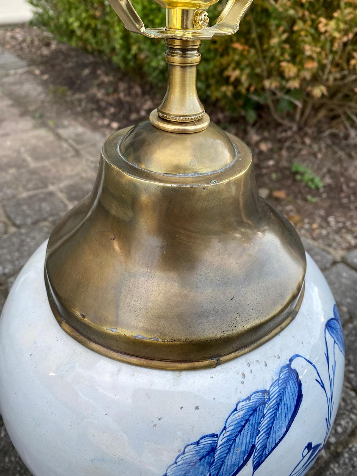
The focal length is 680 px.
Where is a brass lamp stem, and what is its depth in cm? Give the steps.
Position in the image: (181, 90)
Edge pixels: (179, 131), (183, 40)
Span in the image = sqrt((183 - 179)^2 + (131 - 40)^2) = 91 px
True span: about 4.9 cm
Depth = focal length * true span / span in the image = 680 * 4.9 / 91 = 36.6 cm
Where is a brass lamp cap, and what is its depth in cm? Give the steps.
Position in the image: (175, 254)
Edge pixels: (47, 256), (302, 250)
Span in the image = sqrt((302 - 47)^2 + (256 - 250)^2) = 255 px
True span: about 13.8 cm
Depth = focal length * true span / span in the image = 680 * 13.8 / 255 = 36.8 cm
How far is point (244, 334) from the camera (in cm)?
36.5
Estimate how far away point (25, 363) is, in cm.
37.8
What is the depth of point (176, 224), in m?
0.368
